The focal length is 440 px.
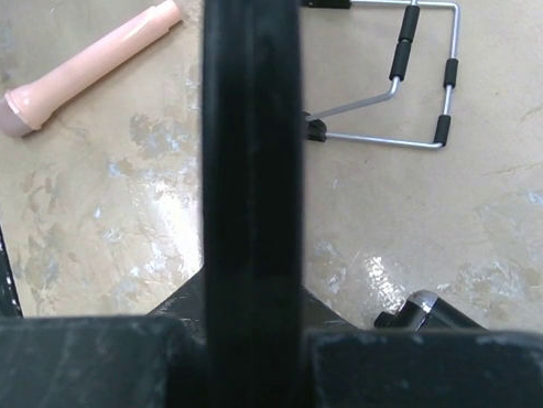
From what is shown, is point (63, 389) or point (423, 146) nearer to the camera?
point (63, 389)

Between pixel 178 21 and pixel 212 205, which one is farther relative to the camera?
pixel 178 21

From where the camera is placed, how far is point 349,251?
367 millimetres

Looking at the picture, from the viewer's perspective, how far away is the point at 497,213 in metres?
0.351

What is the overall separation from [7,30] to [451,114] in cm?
54.6

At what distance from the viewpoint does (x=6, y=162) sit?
0.473m

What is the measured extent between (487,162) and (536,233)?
6.7 centimetres

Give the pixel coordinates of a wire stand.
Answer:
(409, 66)

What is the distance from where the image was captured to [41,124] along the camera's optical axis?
1.514ft

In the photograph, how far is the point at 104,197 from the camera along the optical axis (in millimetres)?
433

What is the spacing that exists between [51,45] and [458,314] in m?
0.526

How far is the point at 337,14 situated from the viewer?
1.437 feet

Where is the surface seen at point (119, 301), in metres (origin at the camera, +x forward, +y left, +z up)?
(0.397, 0.141, -0.090)

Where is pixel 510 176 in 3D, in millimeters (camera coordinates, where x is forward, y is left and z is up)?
(357, -194, 22)

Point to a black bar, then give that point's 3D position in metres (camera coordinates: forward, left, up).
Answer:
(249, 120), at (0.046, 0.002, 0.009)

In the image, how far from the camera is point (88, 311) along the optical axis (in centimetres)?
40.2

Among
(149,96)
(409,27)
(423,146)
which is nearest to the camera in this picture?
(409,27)

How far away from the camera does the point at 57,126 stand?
47.3 centimetres

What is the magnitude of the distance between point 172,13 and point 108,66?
9.0 centimetres
